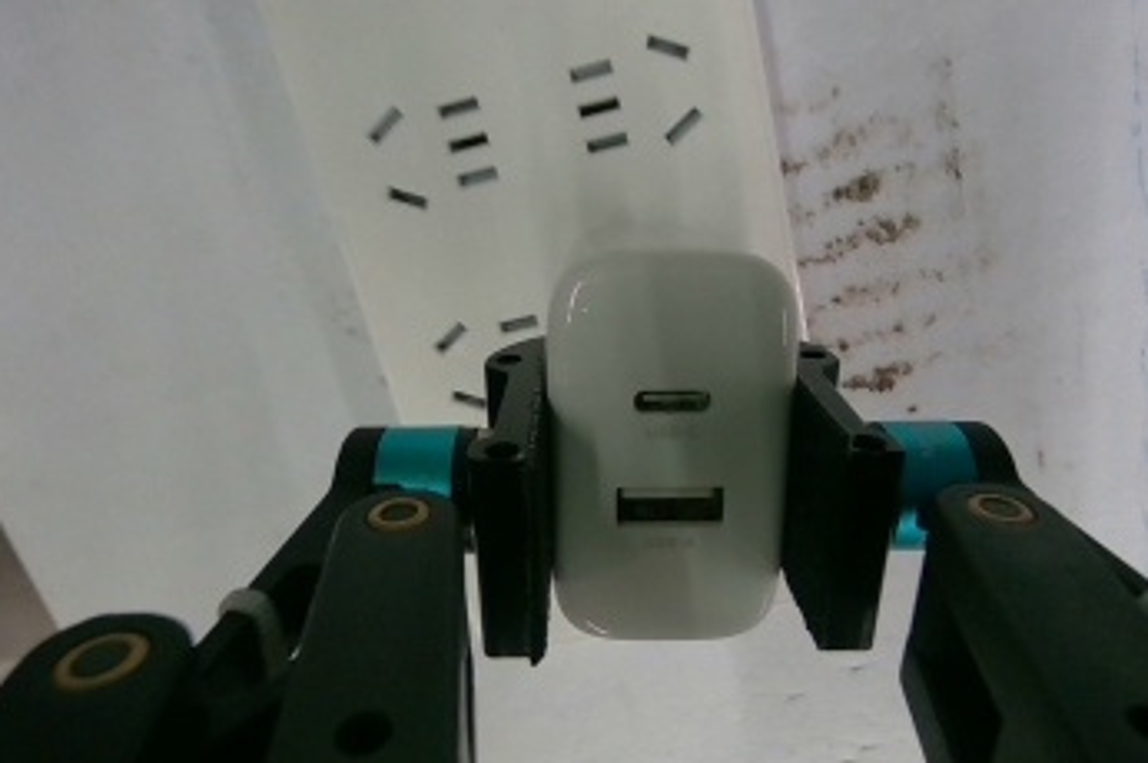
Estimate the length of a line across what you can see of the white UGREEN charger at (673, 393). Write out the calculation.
Actual size: about 5.6 cm
Edges: (673, 250), (673, 638)
Size in pixels = 638 - 250 = 388 px
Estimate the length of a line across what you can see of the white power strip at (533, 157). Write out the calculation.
Actual size: about 8.4 cm
Edges: (336, 223), (765, 81)
Size in pixels = sqrt((765 - 336)^2 + (223 - 81)^2) = 452 px
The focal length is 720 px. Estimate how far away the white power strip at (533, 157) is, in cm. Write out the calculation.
Distance from the camera = focal length * actual size / size in pixels = 720 * 8.4 / 452 = 13.4 cm
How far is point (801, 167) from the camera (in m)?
0.16
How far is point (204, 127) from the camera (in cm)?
16.3
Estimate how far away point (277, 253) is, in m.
0.17
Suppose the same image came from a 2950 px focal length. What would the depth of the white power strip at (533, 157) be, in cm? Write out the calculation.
Distance from the camera = focal length * actual size / size in pixels = 2950 * 8.4 / 452 = 54.8 cm
